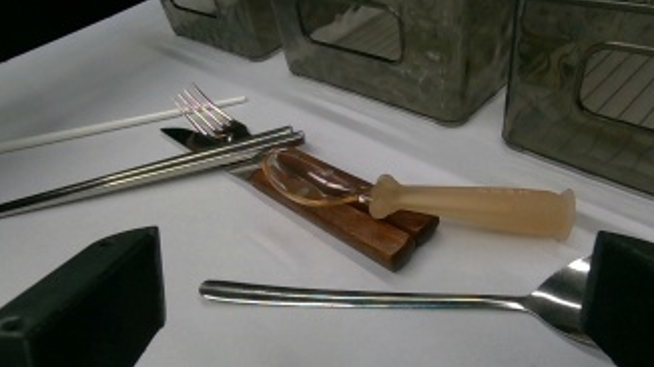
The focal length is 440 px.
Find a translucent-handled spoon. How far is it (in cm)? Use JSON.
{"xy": [516, 211], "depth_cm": 17.1}
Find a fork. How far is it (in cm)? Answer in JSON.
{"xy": [219, 129], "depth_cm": 28.4}
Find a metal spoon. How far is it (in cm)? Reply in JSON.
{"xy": [552, 303], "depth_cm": 15.5}
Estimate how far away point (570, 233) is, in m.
0.170
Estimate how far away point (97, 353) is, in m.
0.068
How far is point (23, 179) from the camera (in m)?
0.294
